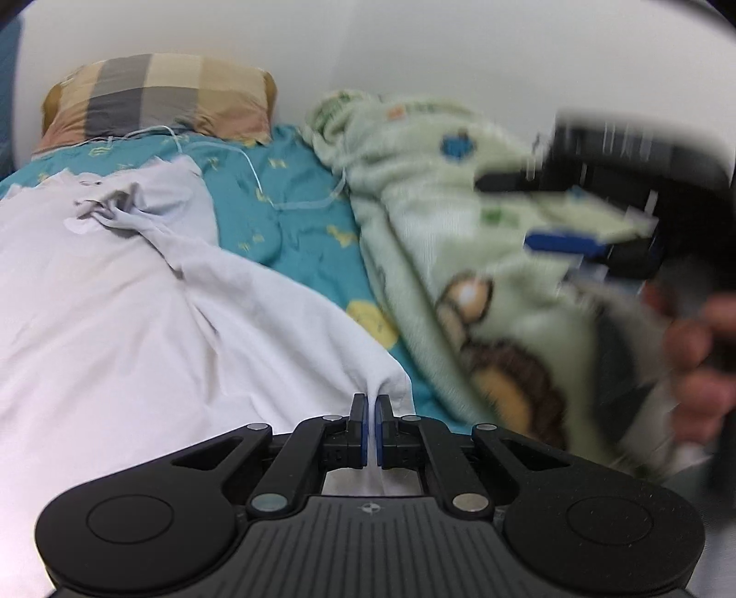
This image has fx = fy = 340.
Does the camera see the checked pillow at [161, 97] from a shorter distance than the pale white cotton garment at [138, 322]?
Answer:
No
How far from the camera would you say the teal patterned bedsheet at [295, 239] is? (in metres) Round it.
Answer:
0.47 m
How much distance lies between the surface at [128, 244] and the pale white cotton garment at [138, 322], point to point? (in metres) Round it.
Answer:
0.14 m
What's the depth of the light green fleece blanket at [460, 258] in this frame? (in metres) Round it.
Answer:
0.29 m
The surface at [461, 277] and the surface at [368, 183]: which is further from the camera?
Answer:
The surface at [368, 183]
I need to know: is the surface at [467, 221] over 0.46 m from the camera?
Answer:
No
Compare the depth of the surface at [515, 324] and the surface at [128, 244]. Which is farther?
Answer:
The surface at [128, 244]
What's the z-distance of the surface at [643, 181] from the camera? (in metres) Round it.
Answer:
0.10 m
